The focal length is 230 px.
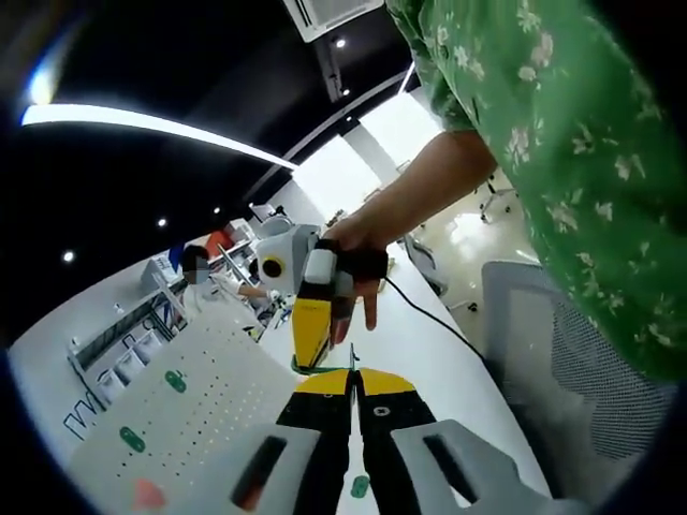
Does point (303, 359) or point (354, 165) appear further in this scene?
point (354, 165)

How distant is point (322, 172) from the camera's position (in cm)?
544.6

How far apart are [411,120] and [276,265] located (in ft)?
19.38

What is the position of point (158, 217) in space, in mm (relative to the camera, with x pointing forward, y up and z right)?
(2602, 727, -3041)

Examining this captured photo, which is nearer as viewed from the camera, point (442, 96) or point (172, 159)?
point (442, 96)

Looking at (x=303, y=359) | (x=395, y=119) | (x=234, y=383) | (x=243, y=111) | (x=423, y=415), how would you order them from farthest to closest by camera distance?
(x=395, y=119), (x=243, y=111), (x=234, y=383), (x=303, y=359), (x=423, y=415)

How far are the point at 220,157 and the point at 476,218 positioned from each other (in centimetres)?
380.3

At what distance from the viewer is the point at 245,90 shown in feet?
6.67

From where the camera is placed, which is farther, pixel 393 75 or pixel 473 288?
pixel 393 75

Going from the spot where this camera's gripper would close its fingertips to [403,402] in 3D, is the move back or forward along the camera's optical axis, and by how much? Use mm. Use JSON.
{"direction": "back", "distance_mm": 53}

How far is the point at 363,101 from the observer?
416.0 cm

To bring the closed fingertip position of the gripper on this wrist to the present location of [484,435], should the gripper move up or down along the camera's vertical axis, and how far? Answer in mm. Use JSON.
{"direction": "down", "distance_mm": 186}

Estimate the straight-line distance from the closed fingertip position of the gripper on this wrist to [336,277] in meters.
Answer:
0.07

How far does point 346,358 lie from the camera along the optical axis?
2.047 feet

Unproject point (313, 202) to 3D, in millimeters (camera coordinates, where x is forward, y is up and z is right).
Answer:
(5589, 1543, -901)

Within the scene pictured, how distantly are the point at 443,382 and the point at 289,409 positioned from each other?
0.37 metres

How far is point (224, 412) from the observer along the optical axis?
12.30 inches

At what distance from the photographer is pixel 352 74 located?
319.5 cm

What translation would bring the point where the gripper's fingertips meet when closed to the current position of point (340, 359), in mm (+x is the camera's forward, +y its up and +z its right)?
(511, -240, -23)

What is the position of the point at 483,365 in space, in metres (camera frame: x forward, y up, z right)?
(0.306, -0.173, 0.227)

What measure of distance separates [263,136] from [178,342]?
4111 millimetres

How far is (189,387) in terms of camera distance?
0.29 metres

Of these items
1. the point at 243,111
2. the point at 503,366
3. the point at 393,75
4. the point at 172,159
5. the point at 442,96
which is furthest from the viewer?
the point at 393,75

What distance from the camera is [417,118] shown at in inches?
182.76

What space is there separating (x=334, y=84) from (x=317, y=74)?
570 mm

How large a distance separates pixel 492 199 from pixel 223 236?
16.371 ft

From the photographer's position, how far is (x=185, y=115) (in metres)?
1.62
